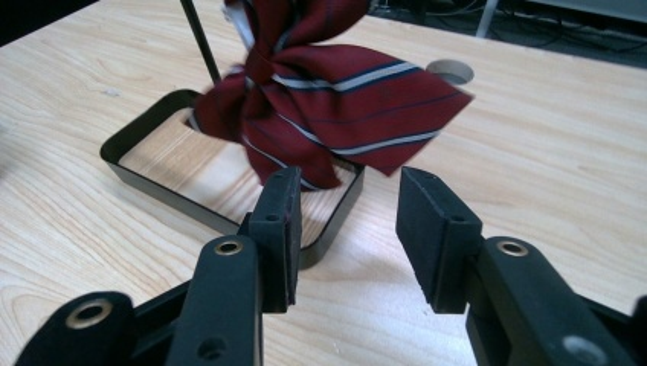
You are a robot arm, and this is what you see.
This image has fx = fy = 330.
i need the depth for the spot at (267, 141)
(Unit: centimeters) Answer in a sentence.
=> The depth at the spot at (267, 141) is 18.3 centimeters.
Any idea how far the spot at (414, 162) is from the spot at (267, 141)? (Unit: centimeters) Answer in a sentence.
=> Between the spot at (414, 162) and the spot at (267, 141), the distance is 14.1 centimeters.
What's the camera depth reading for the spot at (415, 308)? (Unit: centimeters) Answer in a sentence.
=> The distance between the lens and the spot at (415, 308) is 20.2 centimeters.
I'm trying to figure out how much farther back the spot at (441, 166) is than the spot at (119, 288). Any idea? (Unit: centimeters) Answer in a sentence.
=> The spot at (441, 166) is more remote from the camera than the spot at (119, 288) by 5.3 centimeters.
